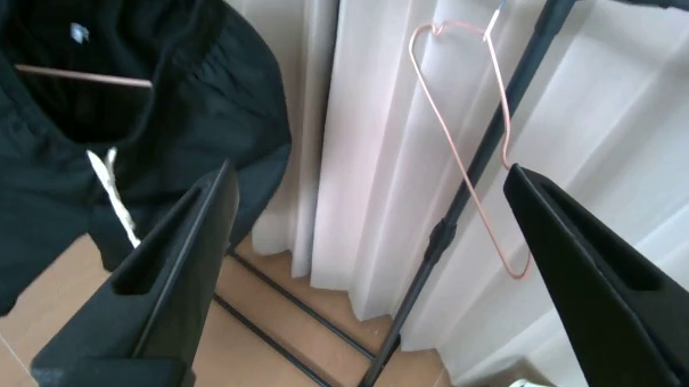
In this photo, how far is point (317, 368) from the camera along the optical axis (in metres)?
1.171

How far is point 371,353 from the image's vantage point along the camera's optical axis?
1214 mm

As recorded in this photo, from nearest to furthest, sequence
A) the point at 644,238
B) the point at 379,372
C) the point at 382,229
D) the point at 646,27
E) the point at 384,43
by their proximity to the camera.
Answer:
the point at 646,27
the point at 644,238
the point at 384,43
the point at 382,229
the point at 379,372

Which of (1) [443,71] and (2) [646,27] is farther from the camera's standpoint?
(1) [443,71]

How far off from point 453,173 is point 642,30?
0.370 metres

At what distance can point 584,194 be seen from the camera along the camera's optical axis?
609mm

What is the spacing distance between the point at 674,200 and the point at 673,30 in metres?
0.223

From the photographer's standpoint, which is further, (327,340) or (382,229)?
(327,340)

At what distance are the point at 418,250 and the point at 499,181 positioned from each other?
375 millimetres

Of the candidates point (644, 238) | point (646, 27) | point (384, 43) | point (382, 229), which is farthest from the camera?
point (382, 229)

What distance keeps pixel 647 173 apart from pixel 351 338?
989mm

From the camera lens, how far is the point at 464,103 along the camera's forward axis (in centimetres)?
63.6

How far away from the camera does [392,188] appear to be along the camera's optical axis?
80.9 centimetres

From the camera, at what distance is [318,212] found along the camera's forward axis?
1.020 meters

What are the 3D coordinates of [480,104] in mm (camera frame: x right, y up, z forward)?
(229, 151, 615)

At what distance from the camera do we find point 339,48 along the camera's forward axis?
2.263 feet

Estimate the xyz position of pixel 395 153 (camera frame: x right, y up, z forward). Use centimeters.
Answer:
(10.6, 8.3, 75.9)

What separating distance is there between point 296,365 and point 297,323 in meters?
0.140

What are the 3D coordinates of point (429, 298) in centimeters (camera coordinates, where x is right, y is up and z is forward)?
(22.4, -27.6, 95.5)

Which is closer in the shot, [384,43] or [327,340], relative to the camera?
[384,43]

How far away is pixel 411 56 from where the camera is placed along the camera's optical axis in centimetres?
61.1

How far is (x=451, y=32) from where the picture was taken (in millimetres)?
566

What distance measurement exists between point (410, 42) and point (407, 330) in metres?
0.888
